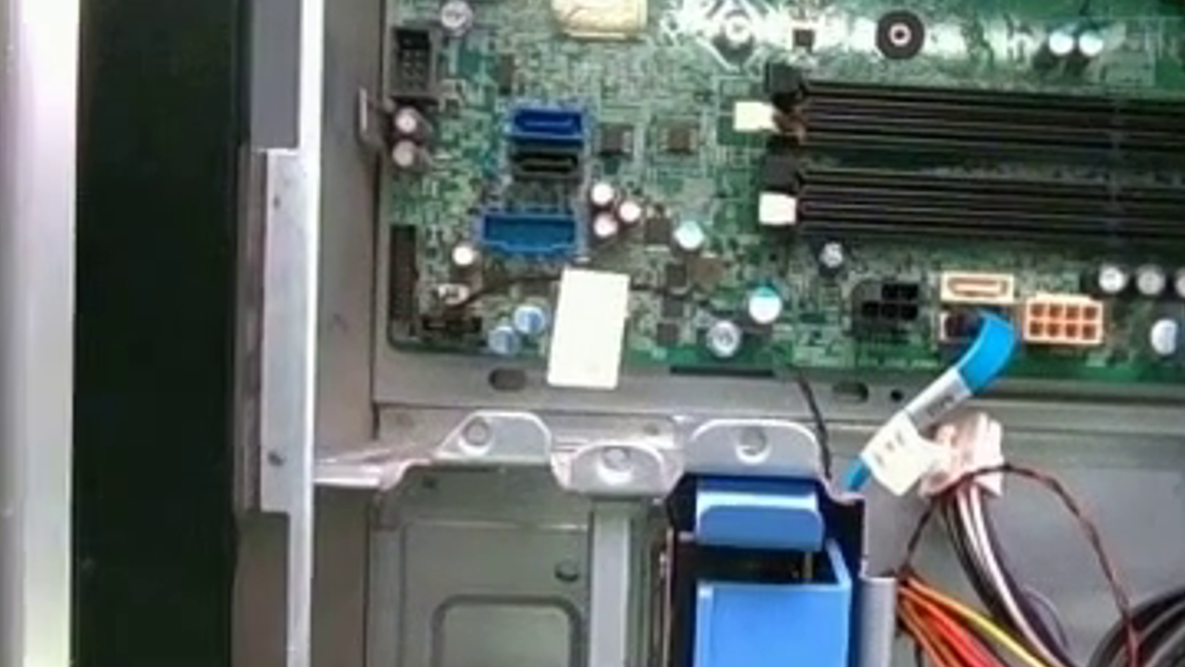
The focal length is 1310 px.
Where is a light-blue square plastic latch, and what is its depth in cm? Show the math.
Location: (770, 629)
Edges: (693, 627), (848, 632)
Span in the image = √((848 − 693)² + (632 − 627)²) = 155 px
True span ≈ 2.1 cm
Distance from the camera = focal length × true span ÷ span in the image = 1310 × 2.1 ÷ 155 = 17.7 cm
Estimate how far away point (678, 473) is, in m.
0.173
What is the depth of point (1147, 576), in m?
0.331
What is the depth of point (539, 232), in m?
0.305
